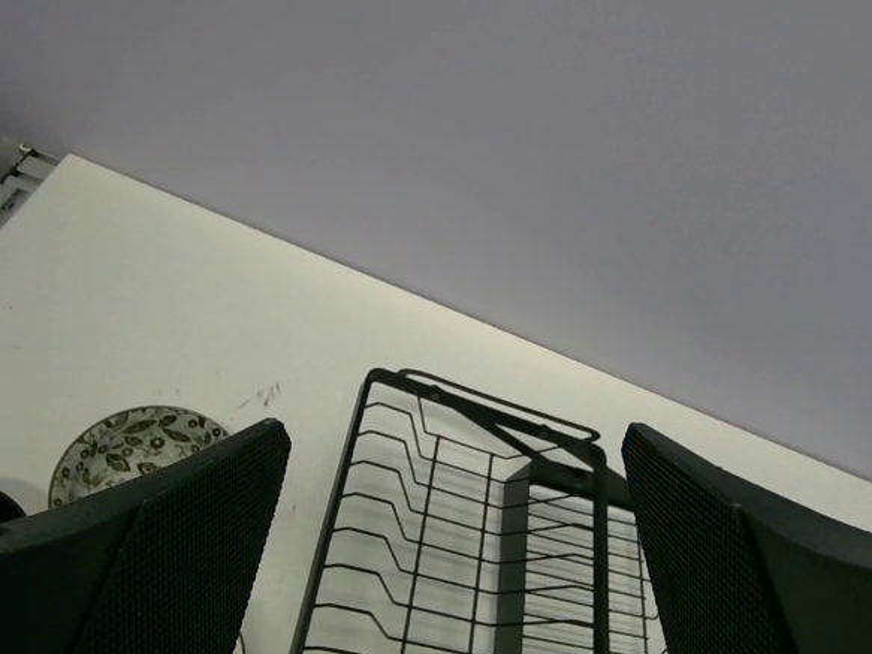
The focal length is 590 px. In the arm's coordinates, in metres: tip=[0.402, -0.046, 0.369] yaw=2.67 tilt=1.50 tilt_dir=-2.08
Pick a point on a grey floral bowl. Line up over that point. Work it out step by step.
Grey floral bowl: at (135, 442)
Going straight down, the gripper lands at: (246, 644)
Offset right in the picture ≈ -0.111 m
Offset up in the picture ≈ 0.121 m
Picture right, in the arm's axes = (cos(yaw), sin(yaw)) = (cos(2.67), sin(2.67)) = (-0.891, 0.454)
Picture up, in the arm's axes = (-sin(yaw), cos(yaw)) = (-0.454, -0.891)
Move = offset right × picture right + offset up × picture up = -0.111 × (-0.891, 0.454) + 0.121 × (-0.454, -0.891) = (0.044, -0.158) m
Target = tip + move = (0.402, -0.046) + (0.044, -0.158) = (0.446, -0.204) m
Length of the move = √(0.044² + (-0.158)²) = 0.164 m
Already lined up (within 0.02 m)? 0.164 ≥ 0.02, so no
